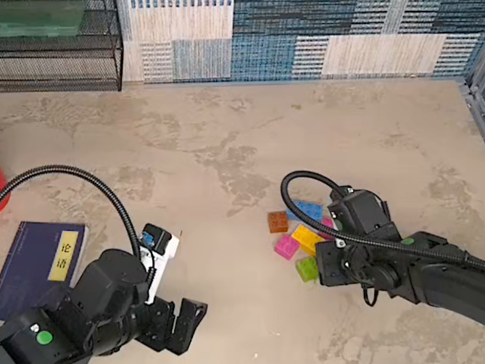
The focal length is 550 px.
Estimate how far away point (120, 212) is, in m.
0.68
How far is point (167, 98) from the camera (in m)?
1.22
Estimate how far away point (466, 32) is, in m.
1.18
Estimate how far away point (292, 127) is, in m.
1.17
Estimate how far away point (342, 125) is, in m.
1.18
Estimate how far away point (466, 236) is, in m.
0.99
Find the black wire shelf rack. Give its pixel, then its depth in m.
(69, 34), 0.962 m
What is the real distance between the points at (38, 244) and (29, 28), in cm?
38.0
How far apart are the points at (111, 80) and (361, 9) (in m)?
0.53
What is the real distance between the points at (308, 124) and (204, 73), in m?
0.27
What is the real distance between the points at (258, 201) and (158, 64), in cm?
39.7
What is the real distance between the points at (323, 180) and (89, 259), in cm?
43.3
